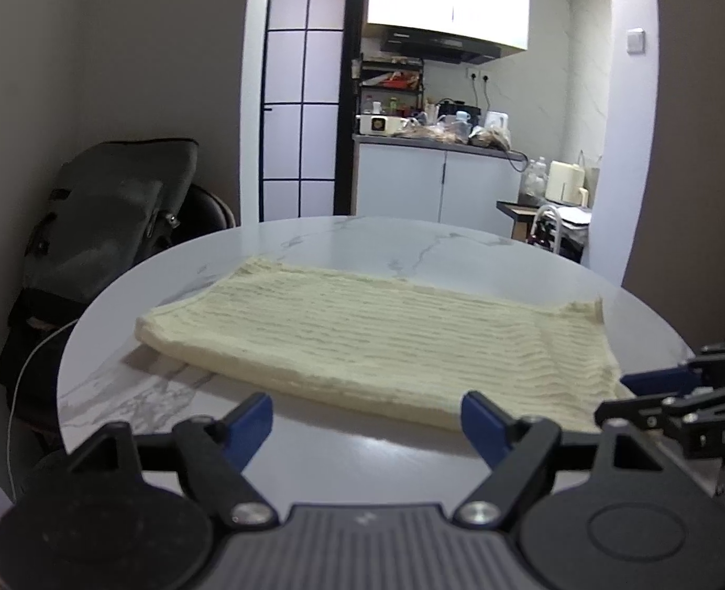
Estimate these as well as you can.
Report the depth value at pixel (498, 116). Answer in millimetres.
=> 2125 millimetres
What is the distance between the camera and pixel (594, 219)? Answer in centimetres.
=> 120.0 centimetres
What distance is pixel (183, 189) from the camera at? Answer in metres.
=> 0.721 metres
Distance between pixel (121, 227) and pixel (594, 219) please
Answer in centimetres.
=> 142.3 centimetres
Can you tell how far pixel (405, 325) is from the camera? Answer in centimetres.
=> 27.8 centimetres
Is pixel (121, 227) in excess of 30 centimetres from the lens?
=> Yes
